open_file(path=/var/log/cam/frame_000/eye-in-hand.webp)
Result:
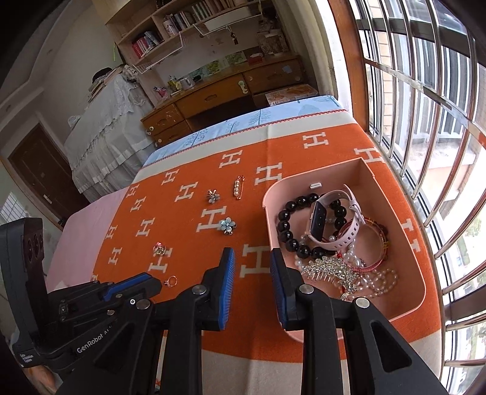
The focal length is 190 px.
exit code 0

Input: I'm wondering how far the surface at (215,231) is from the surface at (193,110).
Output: I'd say 44.2 inches.
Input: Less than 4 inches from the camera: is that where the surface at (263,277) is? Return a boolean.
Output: False
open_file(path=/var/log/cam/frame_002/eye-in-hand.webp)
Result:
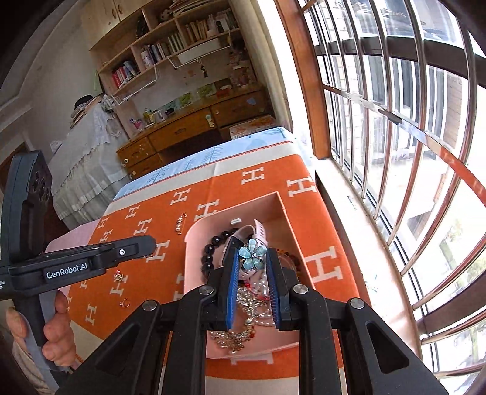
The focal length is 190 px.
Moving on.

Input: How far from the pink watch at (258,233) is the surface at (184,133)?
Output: Around 45.0 inches, point to point.
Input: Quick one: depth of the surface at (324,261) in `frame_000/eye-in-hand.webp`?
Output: I'd estimate 6.7 inches.
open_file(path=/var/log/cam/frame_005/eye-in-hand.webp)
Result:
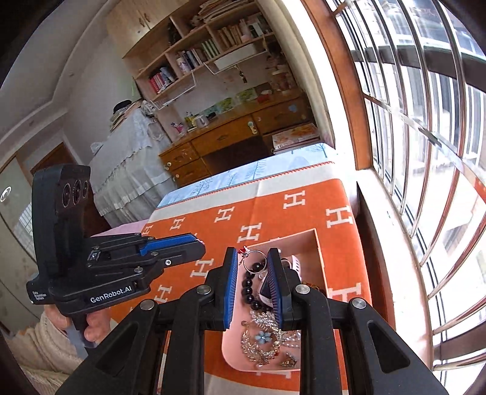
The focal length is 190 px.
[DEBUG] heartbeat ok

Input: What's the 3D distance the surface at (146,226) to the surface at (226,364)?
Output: Around 23.0 inches, point to point.
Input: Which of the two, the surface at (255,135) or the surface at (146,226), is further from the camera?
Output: The surface at (255,135) is deeper.
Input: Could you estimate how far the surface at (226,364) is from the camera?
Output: The depth is 7.4 inches.
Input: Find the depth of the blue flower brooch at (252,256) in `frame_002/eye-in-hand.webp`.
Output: It's 4.6 inches away.
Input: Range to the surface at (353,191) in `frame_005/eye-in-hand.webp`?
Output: It's 29.3 inches away.
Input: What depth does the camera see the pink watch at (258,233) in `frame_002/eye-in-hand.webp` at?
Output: It's roughly 7.9 inches from the lens.
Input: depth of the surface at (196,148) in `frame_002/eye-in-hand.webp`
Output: The depth is 48.5 inches.
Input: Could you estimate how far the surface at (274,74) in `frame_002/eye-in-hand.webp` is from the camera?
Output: It's roughly 20.7 inches from the lens.
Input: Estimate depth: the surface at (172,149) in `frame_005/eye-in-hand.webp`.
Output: The surface at (172,149) in `frame_005/eye-in-hand.webp` sits about 51.5 inches away.
